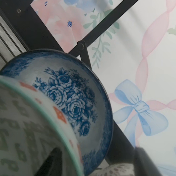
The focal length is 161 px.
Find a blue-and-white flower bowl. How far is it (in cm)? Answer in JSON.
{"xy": [69, 95], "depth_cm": 18.8}
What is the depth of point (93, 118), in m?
0.174
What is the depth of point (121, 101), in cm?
37.7
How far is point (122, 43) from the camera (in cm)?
34.8
